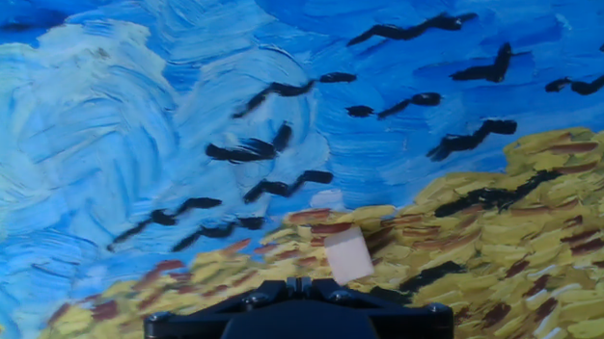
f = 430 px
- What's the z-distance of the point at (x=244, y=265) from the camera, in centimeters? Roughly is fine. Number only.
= 36
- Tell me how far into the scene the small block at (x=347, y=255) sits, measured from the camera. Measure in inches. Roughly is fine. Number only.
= 13
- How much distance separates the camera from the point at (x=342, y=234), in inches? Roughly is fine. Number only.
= 13
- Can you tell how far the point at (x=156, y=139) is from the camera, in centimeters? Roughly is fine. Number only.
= 35
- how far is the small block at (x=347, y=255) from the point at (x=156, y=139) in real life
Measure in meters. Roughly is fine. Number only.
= 0.18
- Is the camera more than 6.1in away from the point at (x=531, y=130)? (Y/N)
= Y
